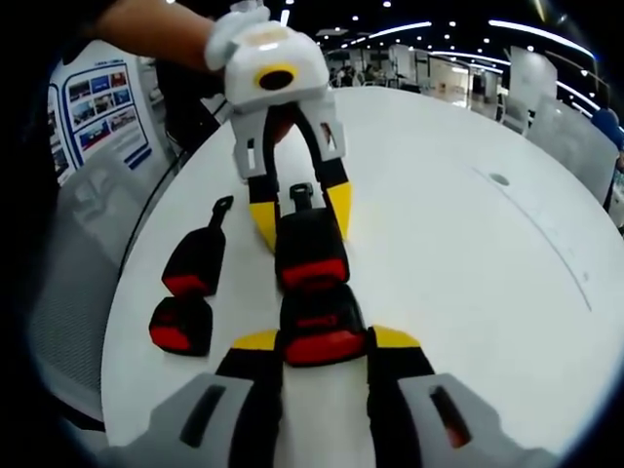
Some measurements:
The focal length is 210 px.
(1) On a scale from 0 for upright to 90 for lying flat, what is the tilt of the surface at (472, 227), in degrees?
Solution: 90
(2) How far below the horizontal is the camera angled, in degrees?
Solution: 44
